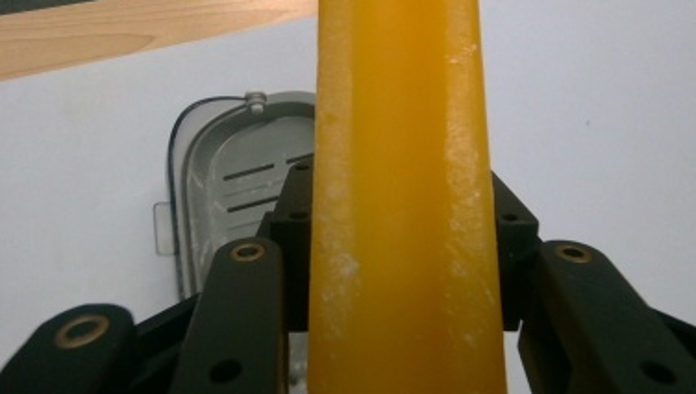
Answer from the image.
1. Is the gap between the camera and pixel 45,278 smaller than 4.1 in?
No
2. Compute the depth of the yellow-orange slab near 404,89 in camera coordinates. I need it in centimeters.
7.8 cm
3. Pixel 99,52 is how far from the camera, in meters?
0.258 m
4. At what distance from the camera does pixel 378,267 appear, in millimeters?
72 mm
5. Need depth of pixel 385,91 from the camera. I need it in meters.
0.078 m
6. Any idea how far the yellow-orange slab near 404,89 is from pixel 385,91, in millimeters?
4 mm
